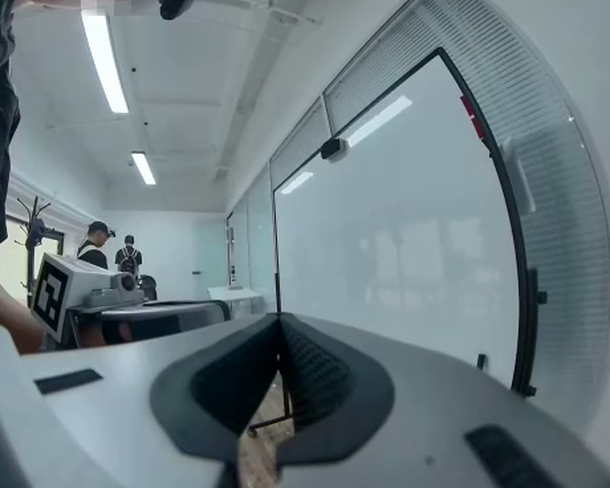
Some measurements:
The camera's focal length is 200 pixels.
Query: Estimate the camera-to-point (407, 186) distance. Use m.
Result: 0.523m
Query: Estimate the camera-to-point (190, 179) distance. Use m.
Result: 3.914m
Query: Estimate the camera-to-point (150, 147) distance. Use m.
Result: 2.614m
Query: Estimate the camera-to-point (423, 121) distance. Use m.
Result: 0.444m
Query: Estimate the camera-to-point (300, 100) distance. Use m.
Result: 1.414m
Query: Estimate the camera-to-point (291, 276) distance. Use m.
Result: 1.159m
